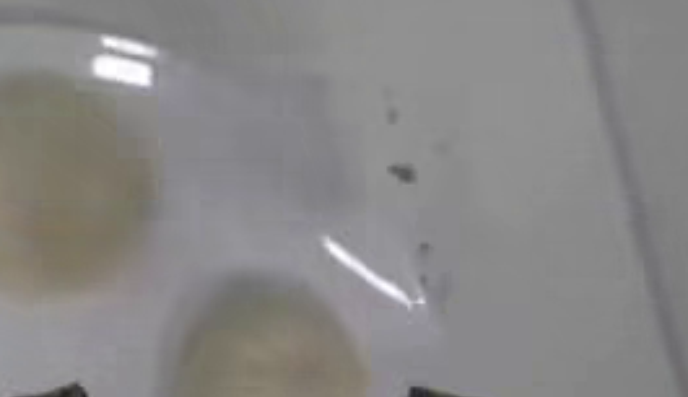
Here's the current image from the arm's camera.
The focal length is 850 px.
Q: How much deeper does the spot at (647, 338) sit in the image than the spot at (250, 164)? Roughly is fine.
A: 10 cm
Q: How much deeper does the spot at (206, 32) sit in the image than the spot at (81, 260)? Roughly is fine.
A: 6 cm
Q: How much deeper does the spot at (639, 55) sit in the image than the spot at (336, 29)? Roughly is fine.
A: 9 cm
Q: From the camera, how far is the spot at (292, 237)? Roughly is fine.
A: 36 cm
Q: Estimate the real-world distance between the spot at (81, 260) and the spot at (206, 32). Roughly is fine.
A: 12 cm
